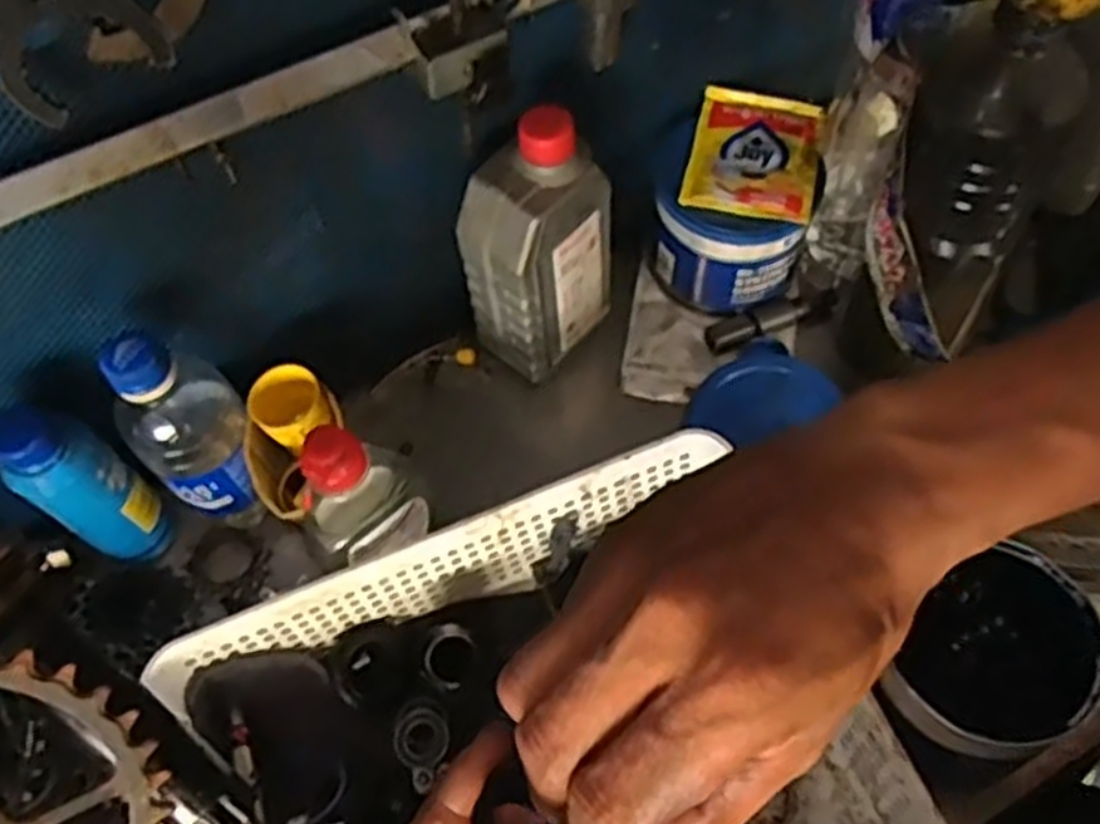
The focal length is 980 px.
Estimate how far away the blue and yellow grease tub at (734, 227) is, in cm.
65.2
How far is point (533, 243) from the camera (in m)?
0.566
